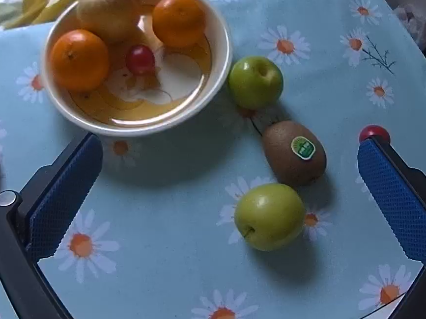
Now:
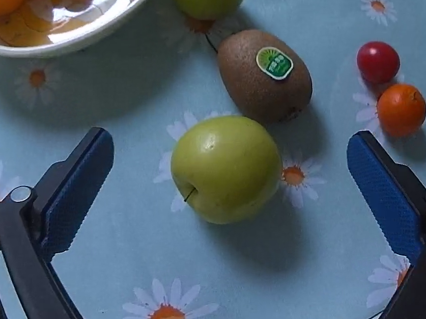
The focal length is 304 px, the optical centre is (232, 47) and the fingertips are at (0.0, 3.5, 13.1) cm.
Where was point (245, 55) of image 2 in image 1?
[283, 142]
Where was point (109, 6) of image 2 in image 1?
[177, 94]
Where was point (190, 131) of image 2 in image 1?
[249, 193]
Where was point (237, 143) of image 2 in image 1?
[280, 201]
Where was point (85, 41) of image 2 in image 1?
[165, 126]
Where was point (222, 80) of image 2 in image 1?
[265, 156]
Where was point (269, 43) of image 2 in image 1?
[300, 133]
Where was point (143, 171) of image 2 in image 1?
[209, 217]
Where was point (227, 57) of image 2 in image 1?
[271, 142]
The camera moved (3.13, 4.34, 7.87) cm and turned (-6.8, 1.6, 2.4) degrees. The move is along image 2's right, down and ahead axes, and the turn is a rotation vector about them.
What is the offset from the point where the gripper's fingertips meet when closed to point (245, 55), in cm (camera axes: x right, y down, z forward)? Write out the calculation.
In image 1: (283, 142)
Lens distortion: too large to triangulate
Depth ≈ 17.1 cm
Right of the camera = (x − centre x) × depth ÷ focal length = (245 − 232) × 17.1 ÷ 304 = 0.7 cm
Down from the camera = (y − centre y) × depth ÷ focal length = (55 − 47) × 17.1 ÷ 304 = 0.5 cm
Offset = (right, down, depth) − fingertips = (0.7, 0.5, 17.1) − (0.0, 3.5, 13.1) = (0.7, -3.0, 4.0) cm
Between the fingers? no
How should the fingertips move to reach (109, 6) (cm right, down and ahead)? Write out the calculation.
In image 1: (177, 94)
Lens distortion: too large to triangulate
Depth ≈ 21.4 cm
Right of the camera ≈ -9.3 cm
Down from the camera ≈ -3.1 cm
Offset = (right, down, depth) − fingertips = (-9.3, -3.1, 21.4) − (0.0, 3.5, 13.1) = (-9.3, -6.6, 8.3) cm
Between the fingers? no
